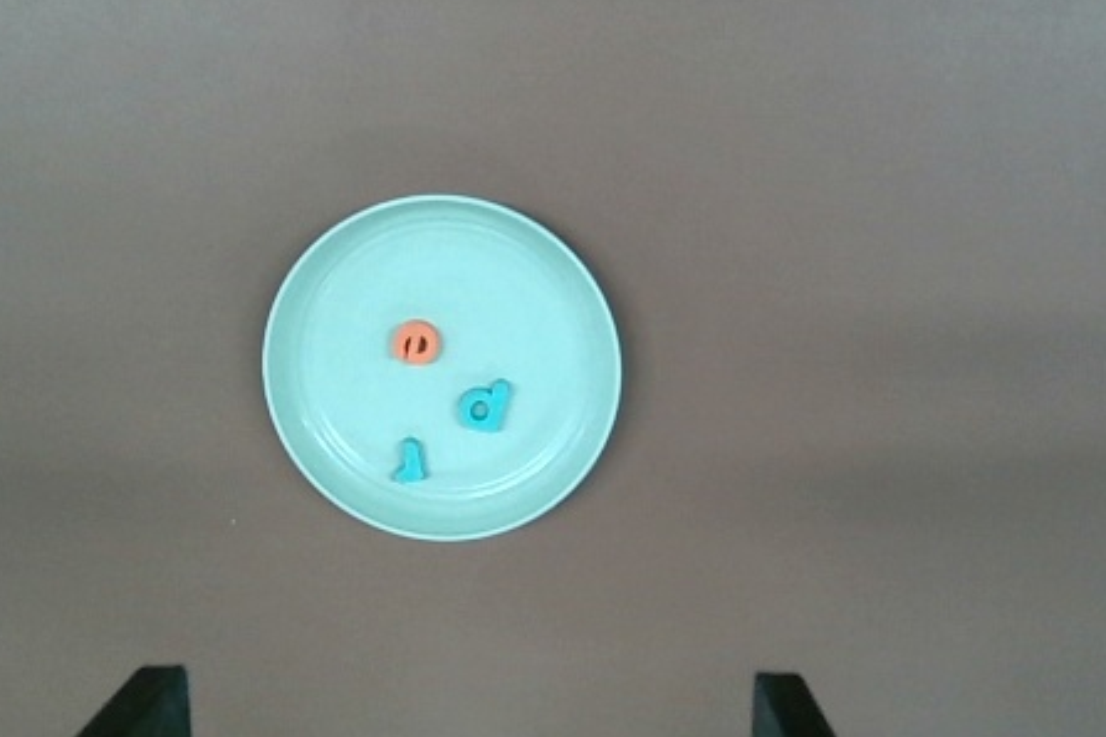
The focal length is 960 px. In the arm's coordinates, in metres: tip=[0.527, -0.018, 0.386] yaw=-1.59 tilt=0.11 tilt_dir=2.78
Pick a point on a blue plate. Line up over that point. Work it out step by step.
Blue plate: at (456, 446)
Where the gripper would land: (540, 305)
Error right in the image ≈ -0.049 m
Error up in the image ≈ -0.084 m
Image right, in the arm's axes = (cos(yaw), sin(yaw)) = (cos(-1.59), sin(-1.59)) = (-0.019, -1.000)
Image up, in the arm's axes = (-sin(yaw), cos(yaw)) = (1.000, -0.019)
Move = error right × image right + error up × image up = -0.049 × (-0.019, -1.000) + (-0.084) × (1.000, -0.019) = (-0.083, 0.051) m
Goal = tip + move = (0.527, -0.018) + (-0.083, 0.051) = (0.444, 0.033) m
Distance to move = √((-0.083)² + 0.051²) = 0.097 m
Lined up before the move (within 0.02 m)? 0.097 ≥ 0.02, so no
